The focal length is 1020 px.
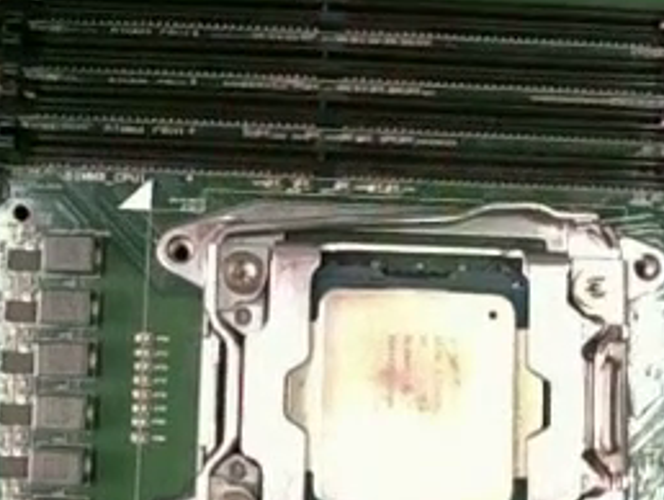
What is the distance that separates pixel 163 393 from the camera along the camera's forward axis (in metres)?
0.199

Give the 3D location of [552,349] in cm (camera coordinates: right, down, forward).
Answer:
(4.2, 1.9, 20.0)

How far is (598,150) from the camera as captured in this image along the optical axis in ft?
0.697

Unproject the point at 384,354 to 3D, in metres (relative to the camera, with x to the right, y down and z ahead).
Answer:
(0.010, 0.020, 0.197)

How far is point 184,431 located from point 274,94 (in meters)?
0.069

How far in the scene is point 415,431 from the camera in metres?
0.195

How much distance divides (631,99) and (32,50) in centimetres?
12.1

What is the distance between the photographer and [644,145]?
21.3cm

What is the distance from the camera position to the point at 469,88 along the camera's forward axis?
8.36 inches

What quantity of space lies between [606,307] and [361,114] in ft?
0.201

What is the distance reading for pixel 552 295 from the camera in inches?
7.95

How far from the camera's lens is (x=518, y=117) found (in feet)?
0.685

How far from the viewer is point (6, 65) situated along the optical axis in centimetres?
19.1

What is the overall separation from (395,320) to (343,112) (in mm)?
44

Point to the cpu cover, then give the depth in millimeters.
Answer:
(603, 400), 202 millimeters
